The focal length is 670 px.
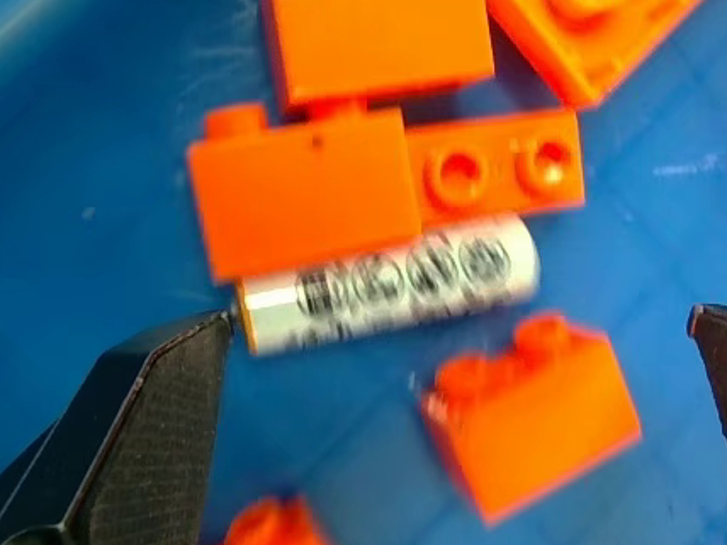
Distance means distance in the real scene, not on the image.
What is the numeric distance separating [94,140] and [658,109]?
0.101m

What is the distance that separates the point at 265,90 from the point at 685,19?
0.082 m

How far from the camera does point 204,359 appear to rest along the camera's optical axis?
0.299ft

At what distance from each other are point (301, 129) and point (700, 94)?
85 millimetres

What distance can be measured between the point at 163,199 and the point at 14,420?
0.039 m

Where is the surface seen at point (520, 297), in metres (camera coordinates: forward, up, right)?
(0.123, -0.005, 0.029)

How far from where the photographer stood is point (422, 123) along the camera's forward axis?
11.1cm

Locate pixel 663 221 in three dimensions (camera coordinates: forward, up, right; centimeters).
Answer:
(13.1, 1.0, 5.8)

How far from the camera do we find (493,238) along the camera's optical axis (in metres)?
0.107

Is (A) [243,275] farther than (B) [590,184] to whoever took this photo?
No

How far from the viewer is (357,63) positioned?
0.093m

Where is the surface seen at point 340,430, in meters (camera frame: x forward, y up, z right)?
(0.114, -0.027, -0.004)

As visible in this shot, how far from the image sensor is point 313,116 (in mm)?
97

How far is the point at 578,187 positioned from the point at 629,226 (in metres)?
0.027

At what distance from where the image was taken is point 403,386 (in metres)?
0.117

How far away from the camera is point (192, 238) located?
0.341ft

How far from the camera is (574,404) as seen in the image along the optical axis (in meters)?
0.108

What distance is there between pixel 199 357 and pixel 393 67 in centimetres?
4.8

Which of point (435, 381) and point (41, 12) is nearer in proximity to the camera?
point (41, 12)

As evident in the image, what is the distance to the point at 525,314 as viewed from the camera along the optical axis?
123mm

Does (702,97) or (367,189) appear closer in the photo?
(367,189)
